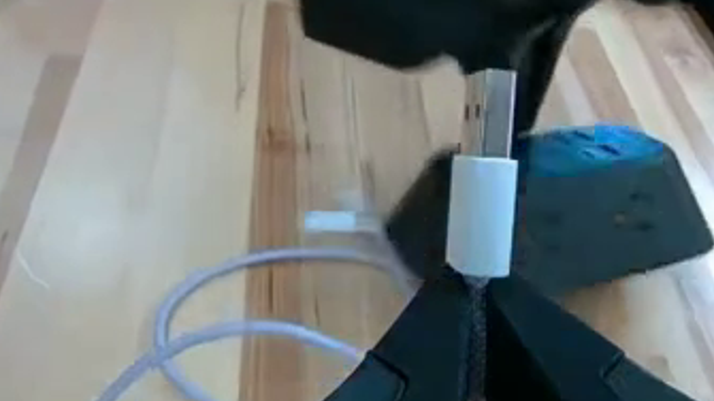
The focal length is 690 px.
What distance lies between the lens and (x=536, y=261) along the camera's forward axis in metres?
0.272

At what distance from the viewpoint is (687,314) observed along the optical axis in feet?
1.055

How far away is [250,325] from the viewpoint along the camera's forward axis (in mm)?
286

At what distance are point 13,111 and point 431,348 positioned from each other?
330 mm

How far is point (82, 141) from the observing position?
0.344 m

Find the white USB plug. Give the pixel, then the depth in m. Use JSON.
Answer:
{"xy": [484, 186], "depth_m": 0.098}

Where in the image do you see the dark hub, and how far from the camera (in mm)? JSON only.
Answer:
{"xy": [582, 207], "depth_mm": 278}

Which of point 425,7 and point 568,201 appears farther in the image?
point 568,201

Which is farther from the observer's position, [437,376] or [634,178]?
[634,178]

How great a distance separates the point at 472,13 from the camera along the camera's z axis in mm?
235

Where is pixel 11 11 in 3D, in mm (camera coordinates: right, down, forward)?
(-191, -106, 402)

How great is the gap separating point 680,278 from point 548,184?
116 millimetres

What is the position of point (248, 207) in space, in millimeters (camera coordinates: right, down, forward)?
(-49, 3, 328)

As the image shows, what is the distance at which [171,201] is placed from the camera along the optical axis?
1.068ft

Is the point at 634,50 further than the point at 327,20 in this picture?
Yes

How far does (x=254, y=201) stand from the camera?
13.07 inches

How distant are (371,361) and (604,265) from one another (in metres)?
0.230

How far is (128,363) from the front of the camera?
27.0 cm

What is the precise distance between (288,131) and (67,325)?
14.4cm
